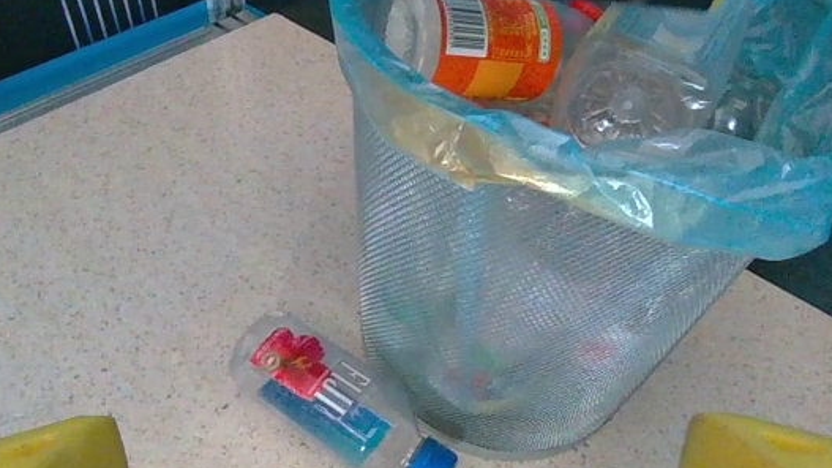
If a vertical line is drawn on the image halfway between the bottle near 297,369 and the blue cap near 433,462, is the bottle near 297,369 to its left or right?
Left
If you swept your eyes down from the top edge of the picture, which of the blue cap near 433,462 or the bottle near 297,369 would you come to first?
The bottle
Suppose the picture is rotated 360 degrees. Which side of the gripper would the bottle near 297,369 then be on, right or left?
Left
